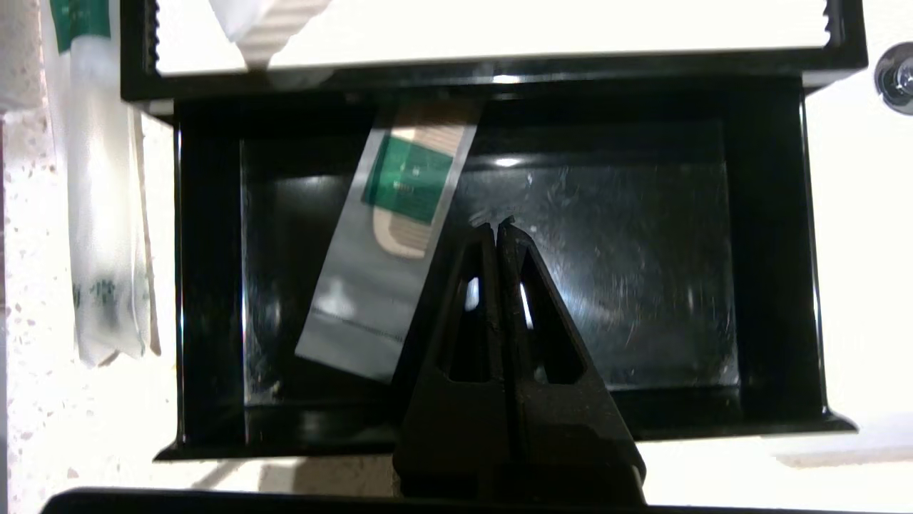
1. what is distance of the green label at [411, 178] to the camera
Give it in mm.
180
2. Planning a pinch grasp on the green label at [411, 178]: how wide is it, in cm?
3
